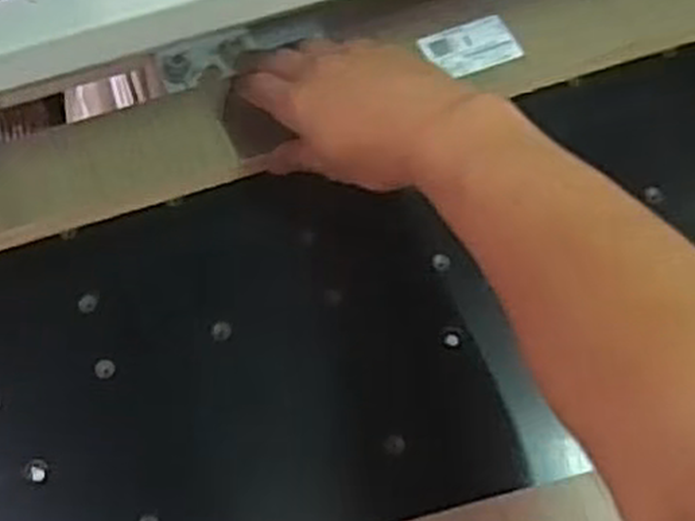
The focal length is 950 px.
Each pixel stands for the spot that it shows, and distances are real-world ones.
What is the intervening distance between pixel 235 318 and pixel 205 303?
2.1cm

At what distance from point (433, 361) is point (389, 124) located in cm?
14.1

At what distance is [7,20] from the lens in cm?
49.5

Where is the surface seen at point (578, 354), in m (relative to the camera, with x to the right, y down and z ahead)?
(0.088, 0.036, 0.387)

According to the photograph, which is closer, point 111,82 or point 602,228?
point 602,228

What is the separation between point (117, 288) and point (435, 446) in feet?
0.68

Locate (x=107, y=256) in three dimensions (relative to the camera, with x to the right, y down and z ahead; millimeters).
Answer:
(-150, -2, 579)

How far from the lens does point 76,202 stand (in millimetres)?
574

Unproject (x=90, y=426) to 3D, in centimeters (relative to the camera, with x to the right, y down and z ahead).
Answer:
(-14.8, 9.6, 53.5)

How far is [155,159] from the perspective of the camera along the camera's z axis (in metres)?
0.60

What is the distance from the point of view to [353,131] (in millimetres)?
529

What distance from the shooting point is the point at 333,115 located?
0.53 m

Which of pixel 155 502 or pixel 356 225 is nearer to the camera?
pixel 155 502

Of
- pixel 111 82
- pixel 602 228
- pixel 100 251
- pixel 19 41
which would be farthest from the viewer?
pixel 111 82

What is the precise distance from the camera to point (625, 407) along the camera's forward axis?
36.1 centimetres

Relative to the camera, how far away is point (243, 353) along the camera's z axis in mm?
554

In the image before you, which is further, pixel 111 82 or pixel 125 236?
pixel 111 82

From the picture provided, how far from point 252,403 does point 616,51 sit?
329mm

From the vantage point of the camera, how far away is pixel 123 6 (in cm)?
51.3

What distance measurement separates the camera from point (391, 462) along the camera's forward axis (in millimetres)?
533

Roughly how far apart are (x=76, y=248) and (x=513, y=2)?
0.35 m

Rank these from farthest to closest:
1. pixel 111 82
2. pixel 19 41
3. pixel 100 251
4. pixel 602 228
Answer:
1. pixel 111 82
2. pixel 100 251
3. pixel 19 41
4. pixel 602 228

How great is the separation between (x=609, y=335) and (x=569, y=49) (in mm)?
324
